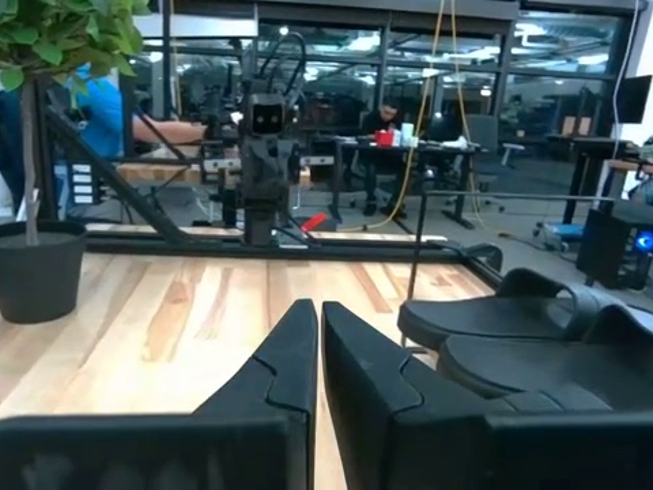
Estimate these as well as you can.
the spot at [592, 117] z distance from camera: 13.2 ft
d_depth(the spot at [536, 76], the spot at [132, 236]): 12.9 ft
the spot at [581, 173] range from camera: 13.1 ft
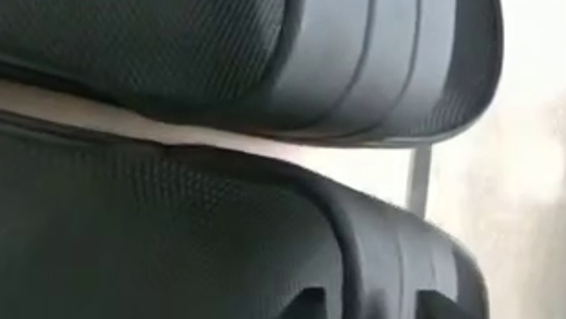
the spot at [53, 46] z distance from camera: 0.4 ft
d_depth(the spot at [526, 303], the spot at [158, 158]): 6.1 ft
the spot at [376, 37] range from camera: 0.4 ft
